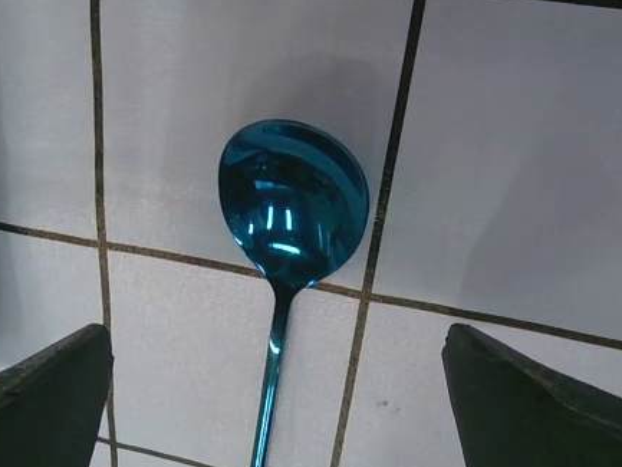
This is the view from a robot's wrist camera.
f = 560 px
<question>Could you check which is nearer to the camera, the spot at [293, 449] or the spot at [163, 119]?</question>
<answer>The spot at [163, 119], it seems.</answer>
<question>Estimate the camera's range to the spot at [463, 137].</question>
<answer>14.4 centimeters from the camera.</answer>
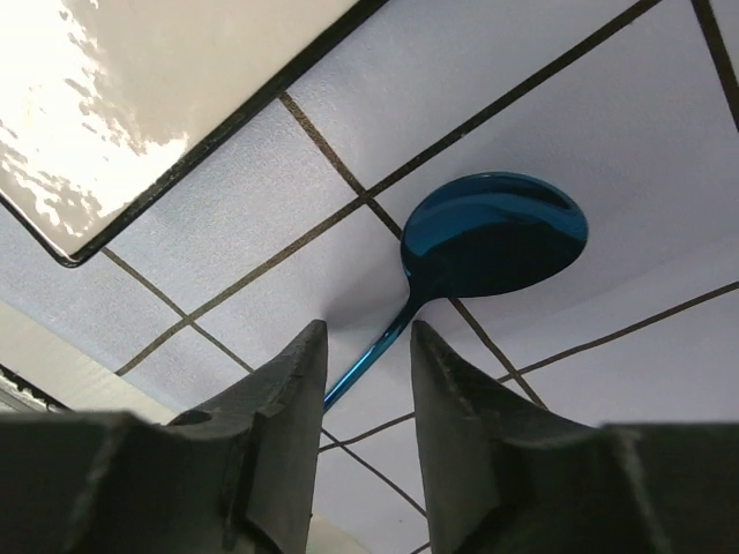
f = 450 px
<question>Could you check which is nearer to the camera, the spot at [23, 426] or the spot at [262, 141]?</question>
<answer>The spot at [23, 426], it seems.</answer>
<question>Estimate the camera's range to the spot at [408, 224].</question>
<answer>12.6 centimeters from the camera.</answer>
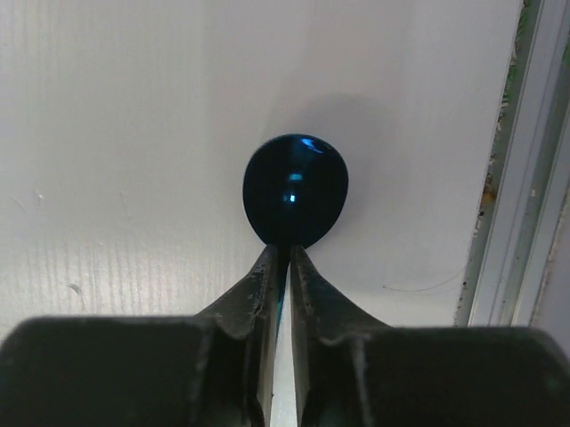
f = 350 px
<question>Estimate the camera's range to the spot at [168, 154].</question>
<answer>14.5 centimeters from the camera.</answer>
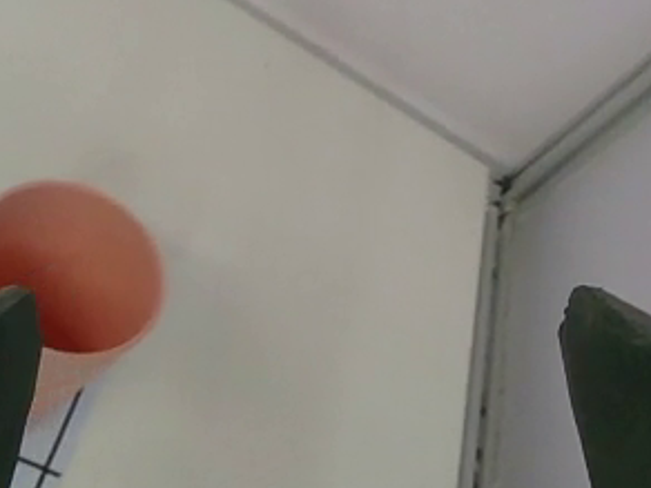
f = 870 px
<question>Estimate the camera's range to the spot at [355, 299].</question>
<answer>63.4 centimeters from the camera.</answer>
